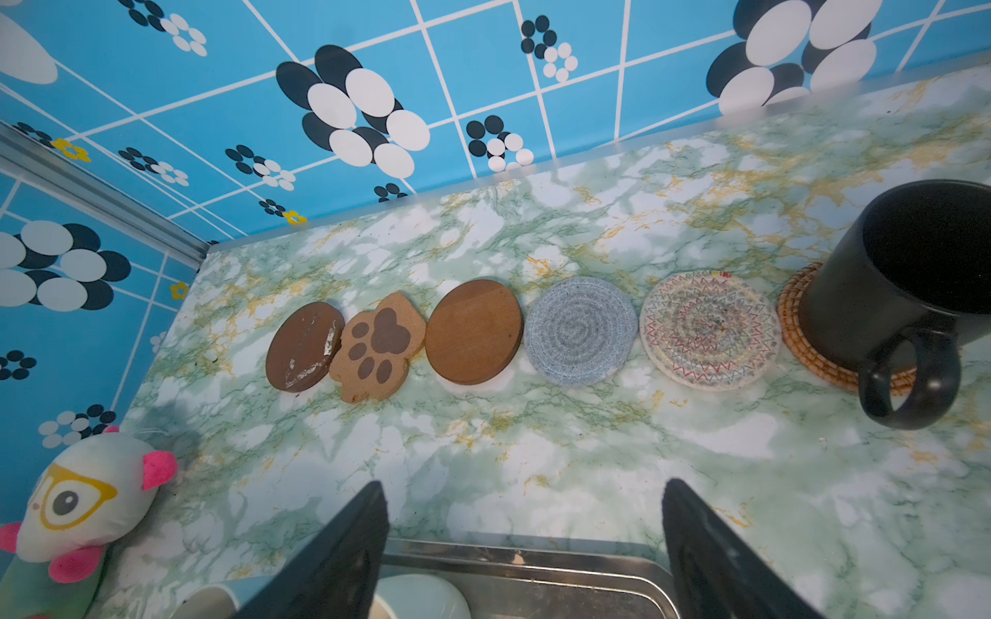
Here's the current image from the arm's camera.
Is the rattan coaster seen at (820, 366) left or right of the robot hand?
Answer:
right
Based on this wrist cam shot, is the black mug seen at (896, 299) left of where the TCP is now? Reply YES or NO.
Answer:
NO
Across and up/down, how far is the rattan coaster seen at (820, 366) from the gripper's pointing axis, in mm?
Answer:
right: 229 millimeters, then down: 70 millimeters
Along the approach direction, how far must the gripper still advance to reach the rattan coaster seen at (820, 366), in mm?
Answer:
154 millimeters
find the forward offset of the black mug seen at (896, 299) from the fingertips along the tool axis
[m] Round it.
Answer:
0.11 meters
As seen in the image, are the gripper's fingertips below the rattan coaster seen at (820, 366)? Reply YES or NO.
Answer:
YES
